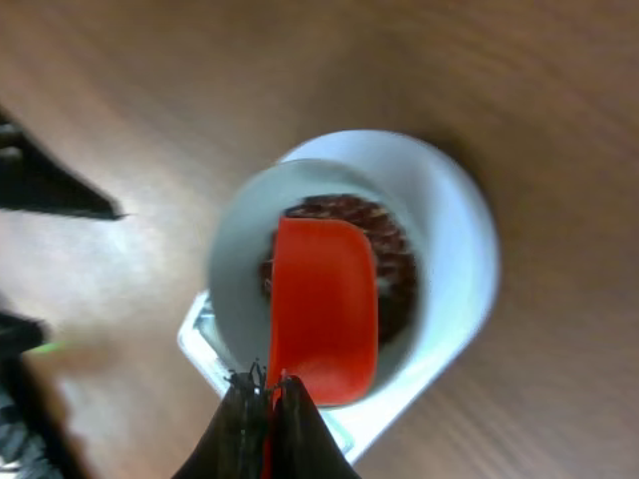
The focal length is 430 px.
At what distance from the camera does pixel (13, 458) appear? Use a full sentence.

From the lens, pixel (13, 458) is about 17.0 inches away.

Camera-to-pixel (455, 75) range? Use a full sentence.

Pixel (455, 75) has a depth from the camera of 10.2 inches.

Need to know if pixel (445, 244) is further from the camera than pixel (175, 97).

Nope

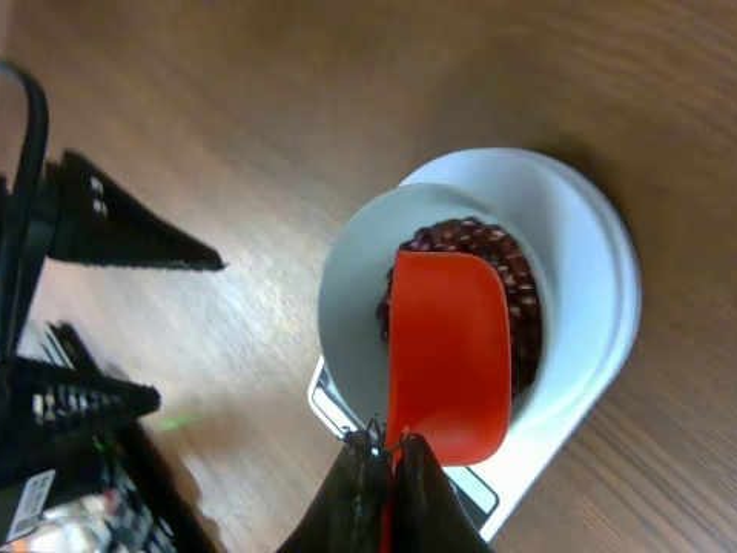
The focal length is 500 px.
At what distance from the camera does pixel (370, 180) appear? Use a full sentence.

From the lens, pixel (370, 180) is about 13.4 inches away.

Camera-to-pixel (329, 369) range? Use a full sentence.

Pixel (329, 369) has a depth from the camera of 9.9 inches.

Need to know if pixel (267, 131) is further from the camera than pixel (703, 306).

Yep

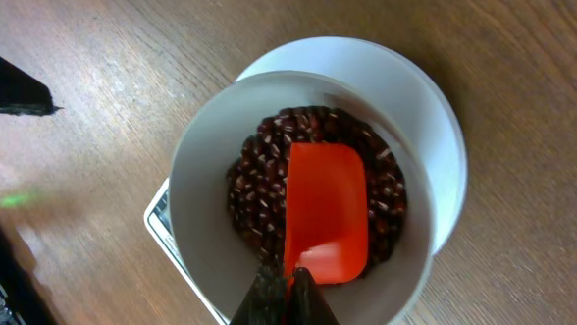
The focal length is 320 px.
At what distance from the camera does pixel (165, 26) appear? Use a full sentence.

From the lens, pixel (165, 26) is about 9.8 inches away.

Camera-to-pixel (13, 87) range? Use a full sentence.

Pixel (13, 87) has a depth from the camera of 4.8 inches.

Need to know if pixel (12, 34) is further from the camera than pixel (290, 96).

Yep

